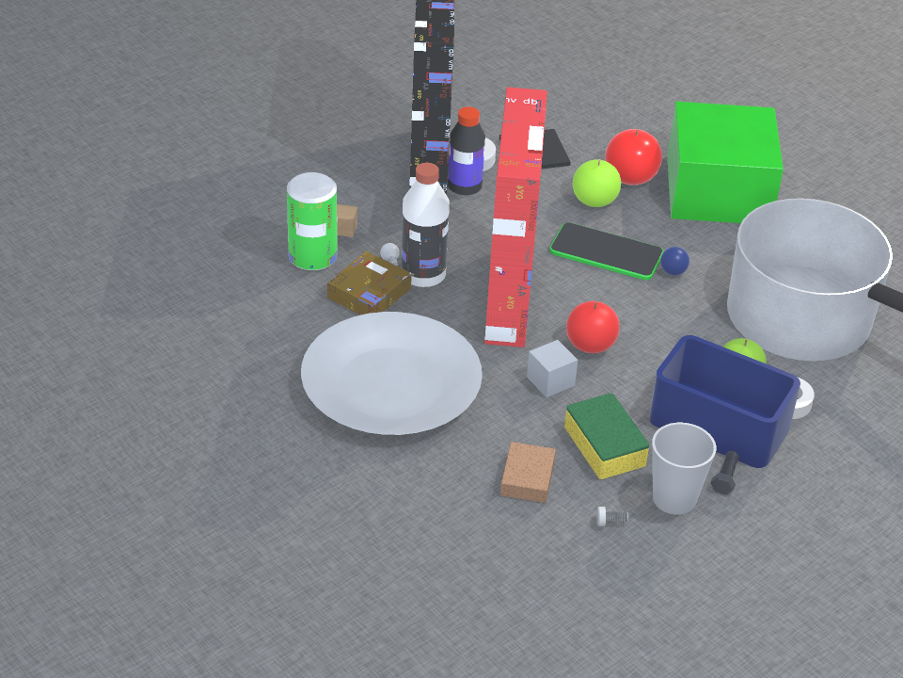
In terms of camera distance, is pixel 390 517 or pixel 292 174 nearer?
pixel 390 517

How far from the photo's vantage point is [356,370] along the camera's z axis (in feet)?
7.37

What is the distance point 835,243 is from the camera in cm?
239.8

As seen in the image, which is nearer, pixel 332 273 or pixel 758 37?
pixel 332 273

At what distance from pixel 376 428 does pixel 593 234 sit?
1.637 ft

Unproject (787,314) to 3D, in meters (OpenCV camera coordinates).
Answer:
(0.429, -0.032, 2.257)

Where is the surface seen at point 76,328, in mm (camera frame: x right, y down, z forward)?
(-485, -14, 2291)

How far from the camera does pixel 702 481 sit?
2056 millimetres

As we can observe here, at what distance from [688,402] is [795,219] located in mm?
384

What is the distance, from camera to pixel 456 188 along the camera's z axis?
253.4 centimetres

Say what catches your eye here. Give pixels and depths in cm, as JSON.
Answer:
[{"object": "bulb", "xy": [390, 253], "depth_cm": 239.8}]

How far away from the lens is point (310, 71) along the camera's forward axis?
2.76 metres

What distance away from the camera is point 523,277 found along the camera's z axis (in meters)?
2.22

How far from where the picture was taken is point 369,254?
238.3cm

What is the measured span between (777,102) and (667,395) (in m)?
0.77

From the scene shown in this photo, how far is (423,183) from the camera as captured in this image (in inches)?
89.99

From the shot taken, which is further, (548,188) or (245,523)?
(548,188)

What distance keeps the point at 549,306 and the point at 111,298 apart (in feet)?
1.91
